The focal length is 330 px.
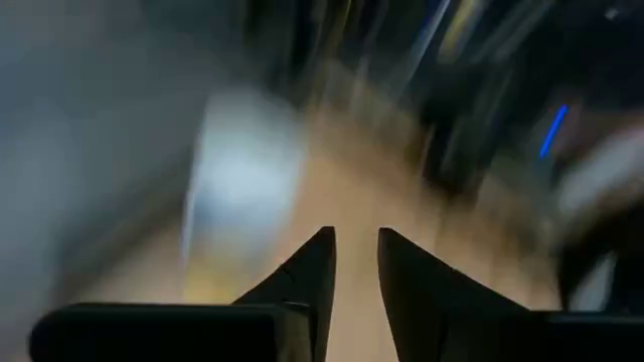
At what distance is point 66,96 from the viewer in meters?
0.427

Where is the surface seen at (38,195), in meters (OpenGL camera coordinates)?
(-0.313, -0.012, -0.352)

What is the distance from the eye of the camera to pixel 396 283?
0.084m

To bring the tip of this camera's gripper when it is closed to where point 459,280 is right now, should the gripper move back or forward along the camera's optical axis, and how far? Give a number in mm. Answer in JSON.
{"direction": "back", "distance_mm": 41}

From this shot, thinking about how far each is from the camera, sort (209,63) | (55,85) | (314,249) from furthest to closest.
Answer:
(209,63) → (55,85) → (314,249)

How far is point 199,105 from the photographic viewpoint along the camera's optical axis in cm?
51.6

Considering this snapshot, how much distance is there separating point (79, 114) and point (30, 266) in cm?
20.5

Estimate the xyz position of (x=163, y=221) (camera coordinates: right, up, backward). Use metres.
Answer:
(-0.198, -0.046, -0.397)

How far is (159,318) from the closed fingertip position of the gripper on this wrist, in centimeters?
8.0

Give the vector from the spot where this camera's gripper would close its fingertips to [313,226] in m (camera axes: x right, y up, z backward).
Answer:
(-0.027, -0.044, -0.380)

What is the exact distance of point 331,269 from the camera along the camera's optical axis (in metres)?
0.082

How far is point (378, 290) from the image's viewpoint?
1.580 ft

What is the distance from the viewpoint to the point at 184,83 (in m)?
0.525

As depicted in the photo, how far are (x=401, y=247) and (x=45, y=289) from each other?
0.379 metres

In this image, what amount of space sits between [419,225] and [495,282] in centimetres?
18.2

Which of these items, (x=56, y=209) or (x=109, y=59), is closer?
(x=56, y=209)

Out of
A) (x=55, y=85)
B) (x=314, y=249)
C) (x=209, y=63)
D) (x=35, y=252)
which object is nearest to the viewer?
(x=314, y=249)

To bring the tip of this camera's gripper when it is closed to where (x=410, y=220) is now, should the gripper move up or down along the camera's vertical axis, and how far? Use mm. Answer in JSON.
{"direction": "down", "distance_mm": 46}

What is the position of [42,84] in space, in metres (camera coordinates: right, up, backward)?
(-0.368, 0.130, -0.421)

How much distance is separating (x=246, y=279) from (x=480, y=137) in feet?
1.998

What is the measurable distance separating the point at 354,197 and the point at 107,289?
0.365 metres

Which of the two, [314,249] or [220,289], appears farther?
[220,289]

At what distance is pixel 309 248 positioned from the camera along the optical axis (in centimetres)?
8.5

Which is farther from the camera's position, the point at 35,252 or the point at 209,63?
the point at 209,63

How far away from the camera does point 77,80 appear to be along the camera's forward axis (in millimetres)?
445

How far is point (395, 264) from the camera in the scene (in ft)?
0.275

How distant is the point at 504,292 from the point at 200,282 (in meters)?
0.533
